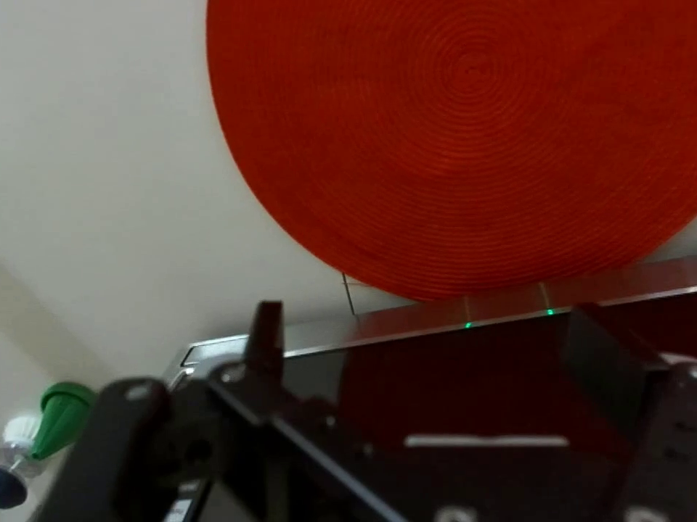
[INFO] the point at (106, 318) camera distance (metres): 0.502
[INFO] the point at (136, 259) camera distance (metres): 0.465
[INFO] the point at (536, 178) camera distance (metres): 0.385
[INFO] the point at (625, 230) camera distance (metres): 0.393
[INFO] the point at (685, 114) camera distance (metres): 0.355
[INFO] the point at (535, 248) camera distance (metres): 0.409
